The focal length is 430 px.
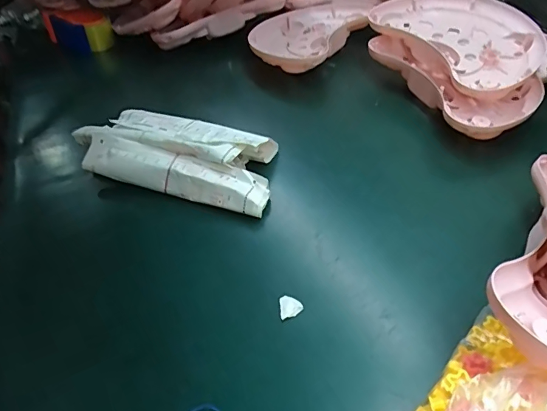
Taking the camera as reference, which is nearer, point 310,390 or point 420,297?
point 310,390

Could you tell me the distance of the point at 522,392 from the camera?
34.5 cm

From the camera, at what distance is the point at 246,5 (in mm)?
1011

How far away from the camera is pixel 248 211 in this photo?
593 millimetres

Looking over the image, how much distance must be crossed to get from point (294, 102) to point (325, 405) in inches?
25.53

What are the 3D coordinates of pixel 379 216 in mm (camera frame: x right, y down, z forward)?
(148, 16, 595)

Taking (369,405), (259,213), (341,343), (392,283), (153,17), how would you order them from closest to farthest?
(369,405)
(341,343)
(392,283)
(259,213)
(153,17)

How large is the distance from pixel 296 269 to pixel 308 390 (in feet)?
0.477

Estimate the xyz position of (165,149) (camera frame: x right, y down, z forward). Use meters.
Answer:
(-0.162, -0.083, 0.640)

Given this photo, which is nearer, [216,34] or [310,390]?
[310,390]

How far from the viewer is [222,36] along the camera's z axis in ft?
3.386

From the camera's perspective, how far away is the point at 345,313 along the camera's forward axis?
484mm

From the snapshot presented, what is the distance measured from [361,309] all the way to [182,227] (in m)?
0.274

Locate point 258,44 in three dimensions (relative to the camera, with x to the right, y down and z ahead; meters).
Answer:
(-0.033, -0.360, 0.956)

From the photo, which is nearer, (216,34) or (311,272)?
(311,272)

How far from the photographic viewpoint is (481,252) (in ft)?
1.739

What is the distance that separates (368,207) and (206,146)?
25.2 cm

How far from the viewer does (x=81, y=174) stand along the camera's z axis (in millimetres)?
655

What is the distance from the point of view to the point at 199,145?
636 mm

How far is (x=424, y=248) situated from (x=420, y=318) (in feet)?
0.355

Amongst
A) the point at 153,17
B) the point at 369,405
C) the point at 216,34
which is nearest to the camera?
the point at 369,405

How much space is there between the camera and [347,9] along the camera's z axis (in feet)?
3.338

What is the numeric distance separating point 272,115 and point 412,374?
2.038 ft
